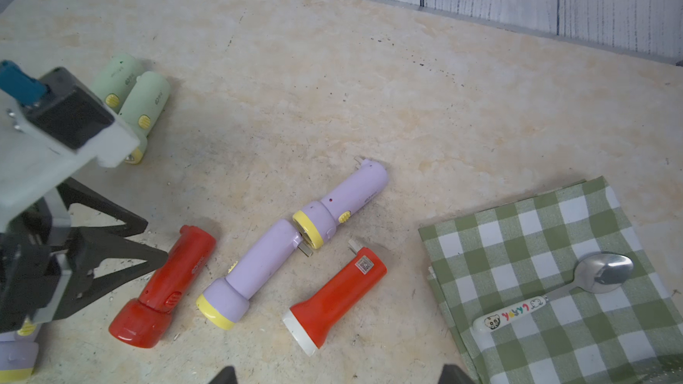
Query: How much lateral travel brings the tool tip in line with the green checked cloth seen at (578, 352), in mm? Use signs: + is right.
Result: 233
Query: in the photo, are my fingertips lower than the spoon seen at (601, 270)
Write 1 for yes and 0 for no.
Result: 1
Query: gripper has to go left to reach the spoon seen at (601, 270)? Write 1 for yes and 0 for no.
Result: 0
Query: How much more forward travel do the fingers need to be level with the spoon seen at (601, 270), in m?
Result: 0.152
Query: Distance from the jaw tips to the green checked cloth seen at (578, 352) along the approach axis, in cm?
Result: 11.5
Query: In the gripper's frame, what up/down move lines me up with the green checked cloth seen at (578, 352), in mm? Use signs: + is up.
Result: -132
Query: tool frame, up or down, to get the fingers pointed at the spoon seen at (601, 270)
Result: down
